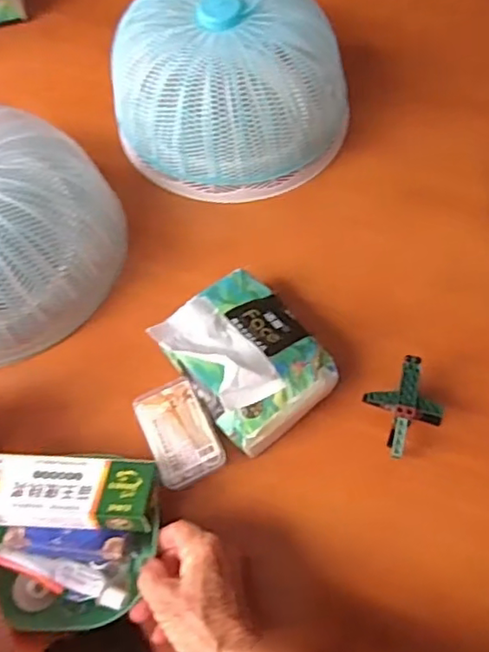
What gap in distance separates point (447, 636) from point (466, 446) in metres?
0.153

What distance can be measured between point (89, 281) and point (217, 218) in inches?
5.41

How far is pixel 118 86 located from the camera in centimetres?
61.1

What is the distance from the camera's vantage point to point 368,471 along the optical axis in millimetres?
509

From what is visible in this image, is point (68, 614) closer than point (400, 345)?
Yes

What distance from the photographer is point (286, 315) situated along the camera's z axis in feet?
1.731

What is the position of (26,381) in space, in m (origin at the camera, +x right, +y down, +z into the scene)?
(-0.187, 0.049, 0.570)

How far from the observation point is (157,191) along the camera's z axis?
651 millimetres

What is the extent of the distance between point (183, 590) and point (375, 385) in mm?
235

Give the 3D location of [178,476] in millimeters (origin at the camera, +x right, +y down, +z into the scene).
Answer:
(-50, 122, 503)

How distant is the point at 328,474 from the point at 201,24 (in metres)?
0.423

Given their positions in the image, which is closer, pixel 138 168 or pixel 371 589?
pixel 371 589

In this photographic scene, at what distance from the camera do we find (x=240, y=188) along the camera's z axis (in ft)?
2.030

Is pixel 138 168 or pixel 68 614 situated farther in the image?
pixel 138 168

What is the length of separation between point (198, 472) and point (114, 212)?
0.853ft

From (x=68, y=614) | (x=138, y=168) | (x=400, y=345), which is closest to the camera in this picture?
(x=68, y=614)

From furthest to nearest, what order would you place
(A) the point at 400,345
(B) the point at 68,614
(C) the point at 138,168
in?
(C) the point at 138,168, (A) the point at 400,345, (B) the point at 68,614

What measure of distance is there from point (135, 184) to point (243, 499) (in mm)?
348

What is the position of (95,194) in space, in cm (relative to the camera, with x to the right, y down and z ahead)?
(-13.2, -12.1, 58.5)

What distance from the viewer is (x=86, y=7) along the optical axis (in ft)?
2.515

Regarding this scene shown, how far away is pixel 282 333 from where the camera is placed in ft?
1.678

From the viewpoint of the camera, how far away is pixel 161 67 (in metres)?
0.579

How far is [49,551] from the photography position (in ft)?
1.554
